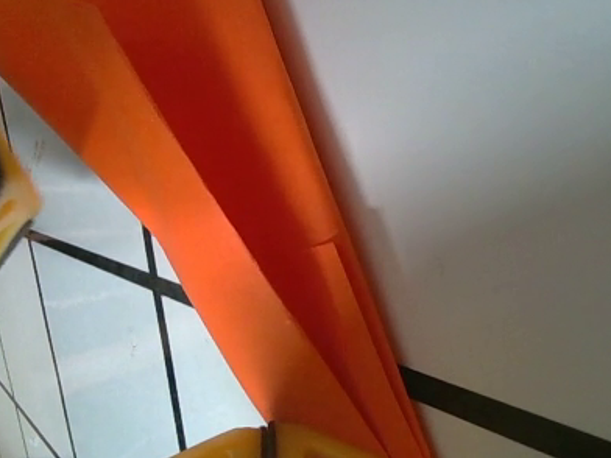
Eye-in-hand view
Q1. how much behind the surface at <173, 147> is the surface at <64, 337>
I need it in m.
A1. Around 0.105 m

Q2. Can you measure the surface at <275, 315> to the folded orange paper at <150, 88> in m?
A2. Around 0.039 m

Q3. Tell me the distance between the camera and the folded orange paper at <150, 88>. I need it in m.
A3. Around 0.091 m

